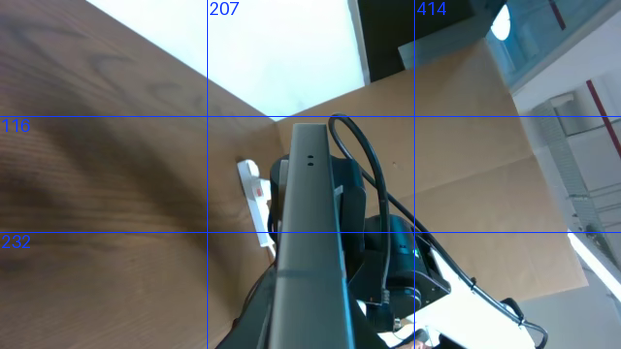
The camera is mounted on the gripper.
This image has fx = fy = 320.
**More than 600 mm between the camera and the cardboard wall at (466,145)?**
Yes

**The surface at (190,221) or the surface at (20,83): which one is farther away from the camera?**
The surface at (190,221)

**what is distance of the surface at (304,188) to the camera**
About 102 mm

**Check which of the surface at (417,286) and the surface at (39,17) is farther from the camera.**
The surface at (39,17)

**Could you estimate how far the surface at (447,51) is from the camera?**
About 1009 mm

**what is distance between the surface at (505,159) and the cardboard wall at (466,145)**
About 118 mm

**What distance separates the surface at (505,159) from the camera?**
About 954 mm

